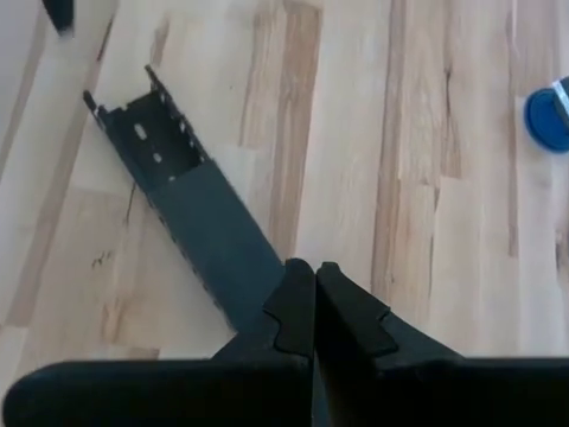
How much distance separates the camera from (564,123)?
380 millimetres

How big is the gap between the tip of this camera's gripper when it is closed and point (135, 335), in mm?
203

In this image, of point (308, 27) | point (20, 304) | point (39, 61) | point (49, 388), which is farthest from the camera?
point (308, 27)

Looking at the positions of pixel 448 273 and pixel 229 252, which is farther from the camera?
pixel 448 273

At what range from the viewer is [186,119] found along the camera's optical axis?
0.307 metres

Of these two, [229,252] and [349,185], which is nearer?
[229,252]

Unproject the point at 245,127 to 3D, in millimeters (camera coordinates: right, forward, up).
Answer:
(-32, 323, 72)

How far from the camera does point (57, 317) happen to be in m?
0.257

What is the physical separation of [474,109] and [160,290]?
1.129ft

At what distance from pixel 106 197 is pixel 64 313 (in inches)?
3.37

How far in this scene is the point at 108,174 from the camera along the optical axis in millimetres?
287

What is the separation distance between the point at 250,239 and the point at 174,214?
53 millimetres

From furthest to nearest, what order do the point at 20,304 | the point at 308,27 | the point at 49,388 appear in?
the point at 308,27 → the point at 20,304 → the point at 49,388

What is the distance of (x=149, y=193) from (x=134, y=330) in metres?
0.096

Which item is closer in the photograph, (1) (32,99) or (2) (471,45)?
(1) (32,99)

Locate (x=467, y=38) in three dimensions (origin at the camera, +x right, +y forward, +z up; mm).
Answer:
(196, 413, 187)

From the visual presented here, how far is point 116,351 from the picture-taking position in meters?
0.260

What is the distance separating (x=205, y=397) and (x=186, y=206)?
232 mm

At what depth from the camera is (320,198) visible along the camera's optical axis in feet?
1.066

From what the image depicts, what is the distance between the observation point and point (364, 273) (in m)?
0.319

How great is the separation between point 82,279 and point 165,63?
0.603 ft

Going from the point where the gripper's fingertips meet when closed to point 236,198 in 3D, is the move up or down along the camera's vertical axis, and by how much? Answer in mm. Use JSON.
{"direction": "up", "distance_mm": 29}

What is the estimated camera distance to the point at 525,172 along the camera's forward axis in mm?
389

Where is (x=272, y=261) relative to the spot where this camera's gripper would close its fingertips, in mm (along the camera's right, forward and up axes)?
(-17, 151, -13)

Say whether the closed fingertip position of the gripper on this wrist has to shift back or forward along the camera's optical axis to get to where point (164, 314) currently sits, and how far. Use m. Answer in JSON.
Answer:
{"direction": "forward", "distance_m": 0.164}

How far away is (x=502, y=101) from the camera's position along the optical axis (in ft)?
1.326

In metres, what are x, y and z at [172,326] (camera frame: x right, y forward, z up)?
(-0.080, 0.272, -0.080)
